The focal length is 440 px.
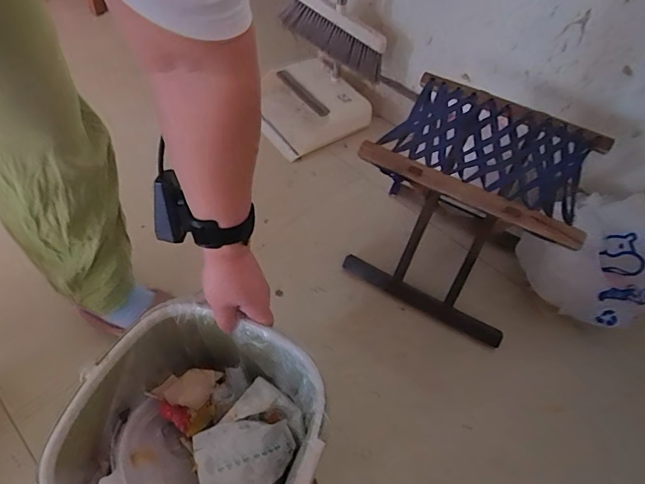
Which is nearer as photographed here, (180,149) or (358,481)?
(180,149)

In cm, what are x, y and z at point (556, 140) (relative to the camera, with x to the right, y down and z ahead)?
(34.4, -14.9, 64.9)

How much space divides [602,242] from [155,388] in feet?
2.287

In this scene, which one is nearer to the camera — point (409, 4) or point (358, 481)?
point (358, 481)

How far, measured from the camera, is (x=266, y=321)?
50.1 cm

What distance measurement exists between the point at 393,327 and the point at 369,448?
0.217 m

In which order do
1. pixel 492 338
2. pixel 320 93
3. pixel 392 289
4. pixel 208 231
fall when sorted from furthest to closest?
1. pixel 320 93
2. pixel 392 289
3. pixel 492 338
4. pixel 208 231

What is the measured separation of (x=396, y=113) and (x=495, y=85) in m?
0.226

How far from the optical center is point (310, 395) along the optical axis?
466 millimetres

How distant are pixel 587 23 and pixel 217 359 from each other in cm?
72.0

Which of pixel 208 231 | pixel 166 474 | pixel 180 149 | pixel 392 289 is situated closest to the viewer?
pixel 180 149

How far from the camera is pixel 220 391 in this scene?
55.7 centimetres

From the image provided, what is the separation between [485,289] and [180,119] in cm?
75.8

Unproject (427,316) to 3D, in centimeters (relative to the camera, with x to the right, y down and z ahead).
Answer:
(19.4, 13.8, 81.7)

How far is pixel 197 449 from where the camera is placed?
1.647 feet

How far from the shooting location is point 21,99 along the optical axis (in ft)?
1.355

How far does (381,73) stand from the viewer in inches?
41.46

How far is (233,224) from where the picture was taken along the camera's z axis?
0.422 meters

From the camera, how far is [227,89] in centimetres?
31.9

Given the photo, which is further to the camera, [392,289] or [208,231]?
[392,289]

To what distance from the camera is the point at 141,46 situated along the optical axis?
1.013 feet

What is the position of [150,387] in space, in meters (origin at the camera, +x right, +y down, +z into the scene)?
(-0.212, 0.180, 0.547)

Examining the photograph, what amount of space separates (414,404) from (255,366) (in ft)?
1.035
